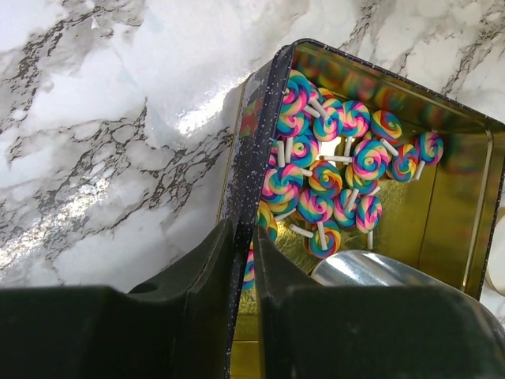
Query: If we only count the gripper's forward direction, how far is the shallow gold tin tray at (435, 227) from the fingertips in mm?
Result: 50
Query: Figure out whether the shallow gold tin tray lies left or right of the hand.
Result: right
